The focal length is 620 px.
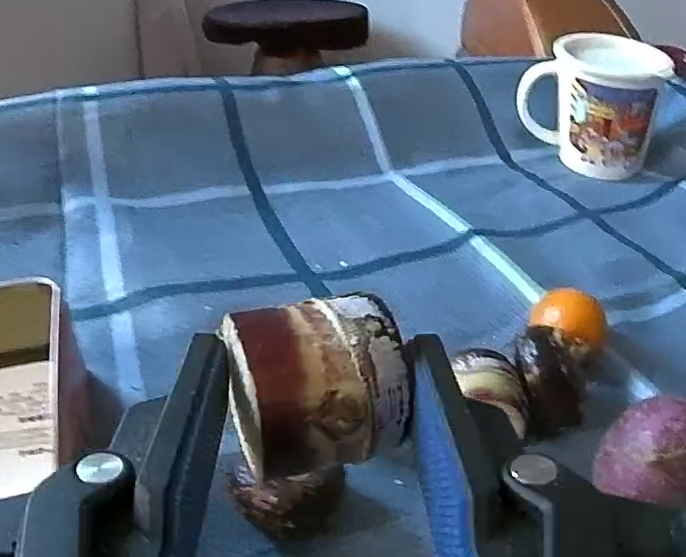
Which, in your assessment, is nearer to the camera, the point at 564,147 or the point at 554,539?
the point at 554,539

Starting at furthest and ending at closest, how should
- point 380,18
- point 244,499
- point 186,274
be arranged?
point 380,18 > point 186,274 > point 244,499

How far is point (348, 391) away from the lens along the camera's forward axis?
0.352 feet

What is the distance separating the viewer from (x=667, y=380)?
0.852ft

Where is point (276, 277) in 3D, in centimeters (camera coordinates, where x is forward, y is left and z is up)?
(33.4, 3.6, 0.0)

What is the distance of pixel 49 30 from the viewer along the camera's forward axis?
1.697 meters

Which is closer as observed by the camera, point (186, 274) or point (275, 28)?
point (186, 274)

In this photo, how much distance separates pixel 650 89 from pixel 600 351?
24.4 cm

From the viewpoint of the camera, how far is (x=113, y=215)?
36.5 cm

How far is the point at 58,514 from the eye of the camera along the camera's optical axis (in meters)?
0.069

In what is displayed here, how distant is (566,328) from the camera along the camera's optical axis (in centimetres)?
26.3

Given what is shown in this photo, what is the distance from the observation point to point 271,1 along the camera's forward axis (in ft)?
7.434

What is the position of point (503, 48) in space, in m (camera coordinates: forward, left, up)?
(1.492, -0.426, 0.589)

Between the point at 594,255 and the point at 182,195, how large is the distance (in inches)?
10.52

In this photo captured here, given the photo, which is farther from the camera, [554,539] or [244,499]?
[244,499]

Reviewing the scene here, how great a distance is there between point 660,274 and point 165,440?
337mm

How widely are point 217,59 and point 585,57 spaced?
2.206 m

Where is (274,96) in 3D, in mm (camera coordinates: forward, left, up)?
(457, 52, 139)

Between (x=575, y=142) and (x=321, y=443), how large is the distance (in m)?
0.419

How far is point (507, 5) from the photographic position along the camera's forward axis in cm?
143.1

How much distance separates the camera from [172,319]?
0.296 meters

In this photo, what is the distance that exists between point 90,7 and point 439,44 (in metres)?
1.433

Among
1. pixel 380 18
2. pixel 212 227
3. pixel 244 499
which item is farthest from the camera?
pixel 380 18
